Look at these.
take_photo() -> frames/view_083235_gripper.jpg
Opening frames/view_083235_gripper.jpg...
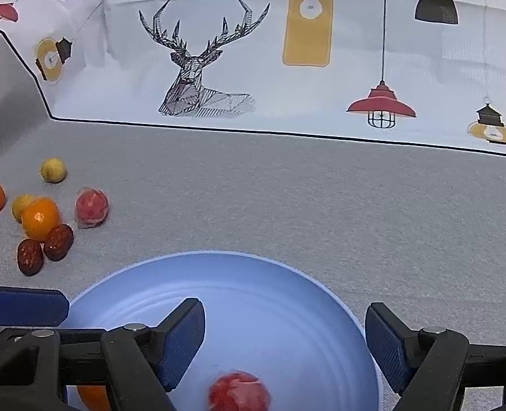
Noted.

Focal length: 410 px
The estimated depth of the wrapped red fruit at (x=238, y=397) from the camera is 191 mm.
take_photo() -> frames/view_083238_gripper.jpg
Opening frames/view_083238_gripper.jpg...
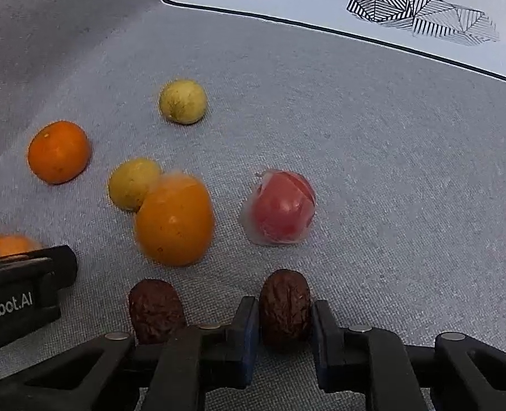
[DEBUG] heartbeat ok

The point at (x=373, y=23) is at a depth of 291 mm.
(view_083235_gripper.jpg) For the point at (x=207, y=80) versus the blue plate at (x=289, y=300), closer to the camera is the blue plate at (x=289, y=300).
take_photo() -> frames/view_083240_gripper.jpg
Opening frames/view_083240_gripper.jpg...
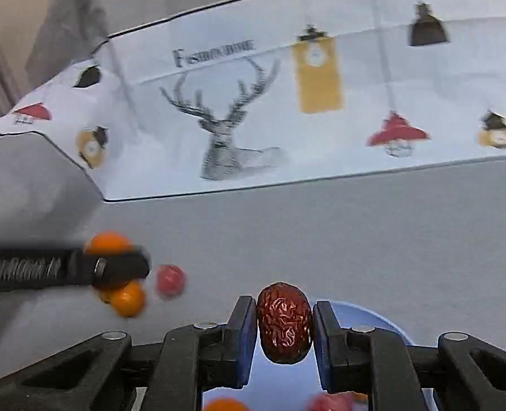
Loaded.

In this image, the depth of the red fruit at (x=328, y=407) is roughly 248 mm.
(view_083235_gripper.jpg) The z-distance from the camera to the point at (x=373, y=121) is 459 mm.
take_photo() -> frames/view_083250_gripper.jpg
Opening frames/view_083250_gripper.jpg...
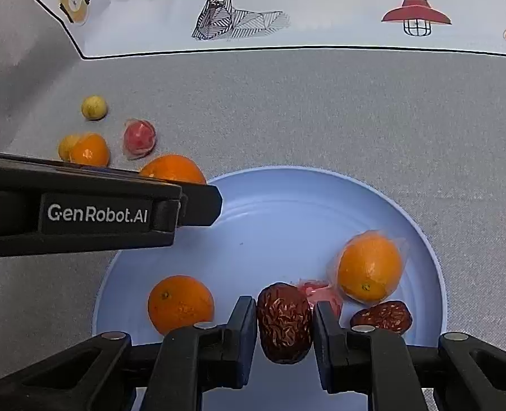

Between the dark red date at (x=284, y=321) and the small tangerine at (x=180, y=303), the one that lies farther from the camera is the small tangerine.
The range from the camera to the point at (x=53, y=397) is 63 mm.
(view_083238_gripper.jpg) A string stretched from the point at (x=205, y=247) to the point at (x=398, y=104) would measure 145 mm.
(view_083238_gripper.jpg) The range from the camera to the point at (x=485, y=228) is 184 mm.
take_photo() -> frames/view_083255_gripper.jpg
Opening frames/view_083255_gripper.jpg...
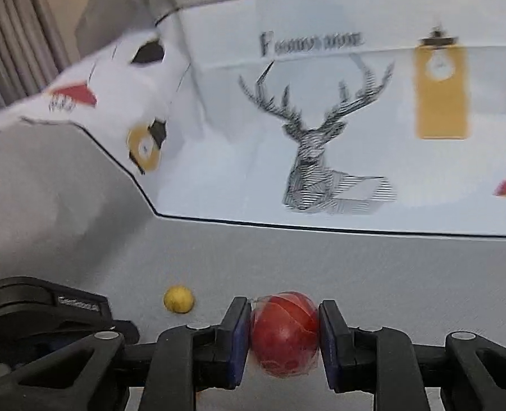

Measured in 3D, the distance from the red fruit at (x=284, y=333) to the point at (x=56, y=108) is 430 mm.
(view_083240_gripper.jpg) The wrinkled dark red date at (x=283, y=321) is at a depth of 132 mm.
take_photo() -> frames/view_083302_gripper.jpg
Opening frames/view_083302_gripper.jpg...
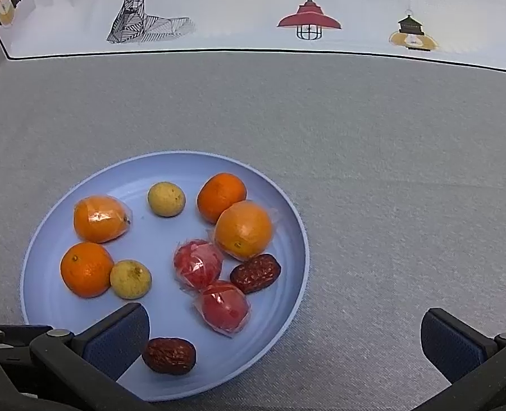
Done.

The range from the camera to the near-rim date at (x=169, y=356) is 227 mm.
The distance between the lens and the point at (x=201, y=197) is 304 mm.
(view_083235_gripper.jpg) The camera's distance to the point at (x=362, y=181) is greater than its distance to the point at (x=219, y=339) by 130 mm.
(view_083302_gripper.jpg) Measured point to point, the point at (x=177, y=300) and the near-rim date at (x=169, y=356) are 49 mm apart.
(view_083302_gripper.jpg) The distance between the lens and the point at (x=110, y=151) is 380 mm.
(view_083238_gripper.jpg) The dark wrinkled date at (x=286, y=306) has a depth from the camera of 139 mm.
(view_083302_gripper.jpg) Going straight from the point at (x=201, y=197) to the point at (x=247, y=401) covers 146 mm.
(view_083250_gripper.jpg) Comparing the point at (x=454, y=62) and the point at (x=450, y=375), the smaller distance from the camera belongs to the point at (x=450, y=375).
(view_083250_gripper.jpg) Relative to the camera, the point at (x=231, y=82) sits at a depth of 414 mm.
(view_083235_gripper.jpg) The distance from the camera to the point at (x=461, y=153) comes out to 404 mm.
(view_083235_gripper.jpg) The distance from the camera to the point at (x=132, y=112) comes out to 519 mm.
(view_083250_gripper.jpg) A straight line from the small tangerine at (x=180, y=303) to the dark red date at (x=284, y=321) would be 105 mm long.
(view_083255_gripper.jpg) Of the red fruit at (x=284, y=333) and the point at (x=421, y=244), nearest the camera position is the red fruit at (x=284, y=333).
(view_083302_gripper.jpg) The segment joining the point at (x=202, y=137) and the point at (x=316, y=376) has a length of 239 mm.
